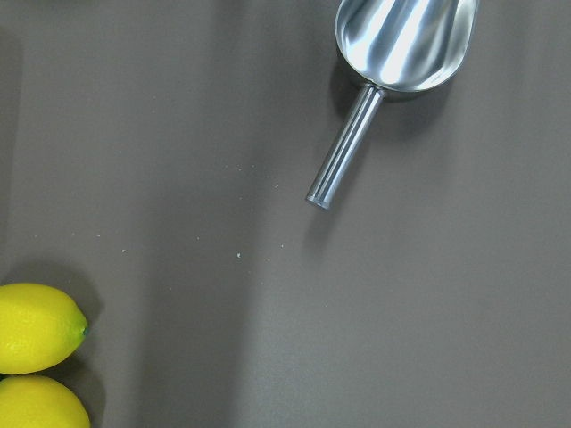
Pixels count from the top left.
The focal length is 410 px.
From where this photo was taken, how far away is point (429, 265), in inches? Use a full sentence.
Judging by eye, point (429, 265) is 13.2 inches from the camera.
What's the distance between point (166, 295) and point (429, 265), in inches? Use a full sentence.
Point (166, 295) and point (429, 265) are 8.6 inches apart.
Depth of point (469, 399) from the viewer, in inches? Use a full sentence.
Along the camera's viewing axis, point (469, 399) is 13.1 inches out.
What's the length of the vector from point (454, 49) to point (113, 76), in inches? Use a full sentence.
The direct distance between point (454, 49) and point (113, 76) works out to 10.7 inches.
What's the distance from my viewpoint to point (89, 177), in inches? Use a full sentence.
Point (89, 177) is at a depth of 13.7 inches.
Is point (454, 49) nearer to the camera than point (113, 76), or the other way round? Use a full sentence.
Looking at point (113, 76) and point (454, 49), the camera sits closer to point (454, 49).
